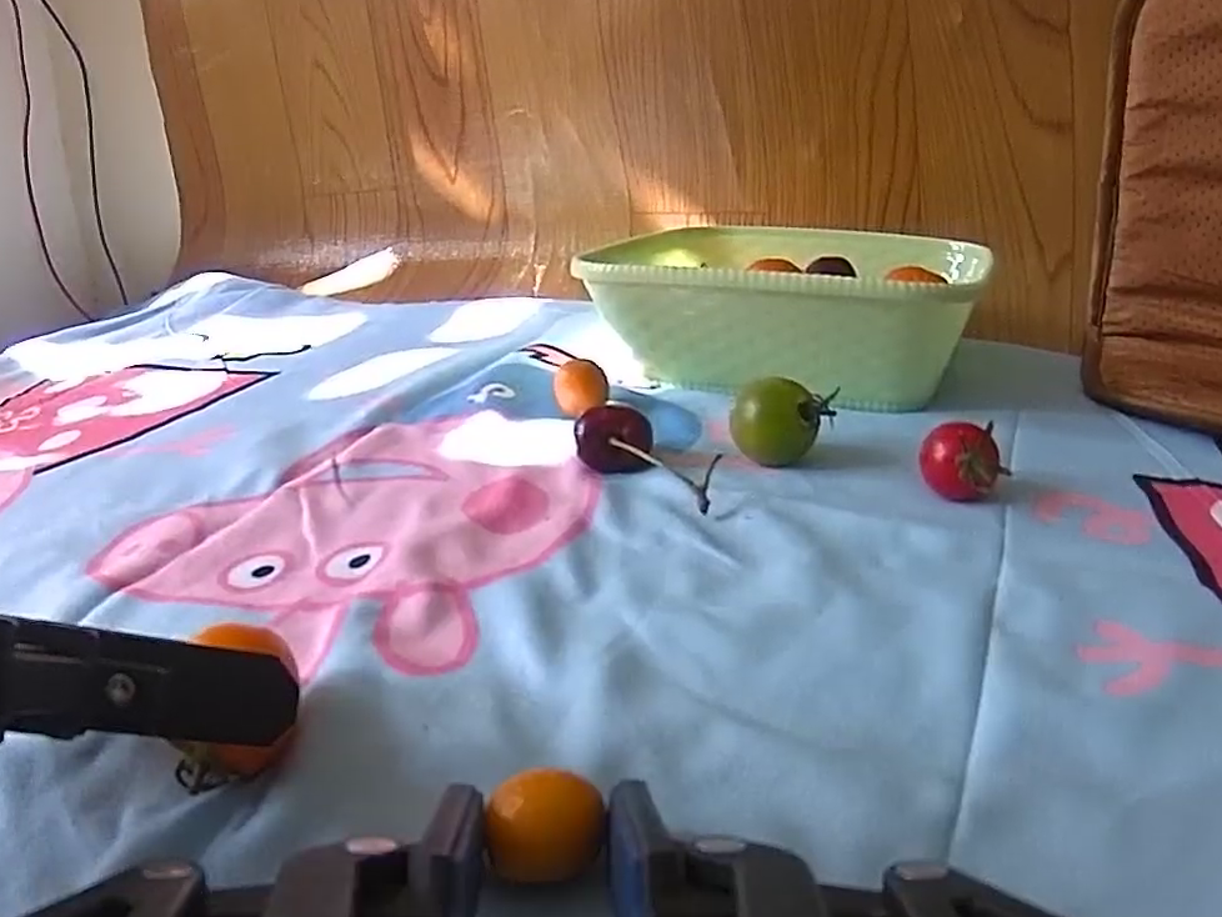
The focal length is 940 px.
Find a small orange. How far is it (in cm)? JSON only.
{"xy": [545, 842], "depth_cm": 14.0}
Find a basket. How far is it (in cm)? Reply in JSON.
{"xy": [775, 335], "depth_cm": 34.1}
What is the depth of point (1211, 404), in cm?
30.5
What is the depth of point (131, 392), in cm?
47.7
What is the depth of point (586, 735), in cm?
19.3
